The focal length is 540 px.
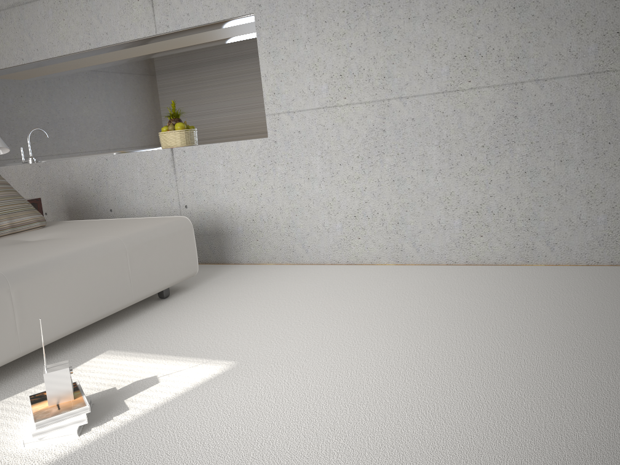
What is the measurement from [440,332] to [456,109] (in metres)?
1.63

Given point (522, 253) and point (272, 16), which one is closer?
point (522, 253)

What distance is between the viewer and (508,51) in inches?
133

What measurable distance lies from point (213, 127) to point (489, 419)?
8.00 metres

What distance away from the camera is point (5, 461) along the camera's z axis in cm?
196

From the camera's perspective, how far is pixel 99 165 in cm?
497

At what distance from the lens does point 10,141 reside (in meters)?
6.92

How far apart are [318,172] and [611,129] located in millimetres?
1950

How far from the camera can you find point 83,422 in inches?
82.1

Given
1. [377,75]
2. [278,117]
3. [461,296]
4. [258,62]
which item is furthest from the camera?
[258,62]

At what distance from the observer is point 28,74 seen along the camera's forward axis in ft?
18.8

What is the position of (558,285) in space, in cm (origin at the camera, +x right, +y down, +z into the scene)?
(141, 30, 314)

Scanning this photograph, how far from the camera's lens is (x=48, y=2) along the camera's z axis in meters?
4.83

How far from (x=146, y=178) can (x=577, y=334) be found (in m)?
3.62

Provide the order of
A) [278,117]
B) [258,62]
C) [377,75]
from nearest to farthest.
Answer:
[377,75] → [278,117] → [258,62]

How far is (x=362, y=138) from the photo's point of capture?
3885mm

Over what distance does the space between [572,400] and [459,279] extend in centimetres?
155

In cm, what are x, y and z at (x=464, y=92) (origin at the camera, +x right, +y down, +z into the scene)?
(102, -92, 353)

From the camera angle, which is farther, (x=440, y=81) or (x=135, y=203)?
(x=135, y=203)

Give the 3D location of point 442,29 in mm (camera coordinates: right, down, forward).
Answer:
(877, -1343, 3502)

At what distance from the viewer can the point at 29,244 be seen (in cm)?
337

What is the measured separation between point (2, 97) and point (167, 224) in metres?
4.60
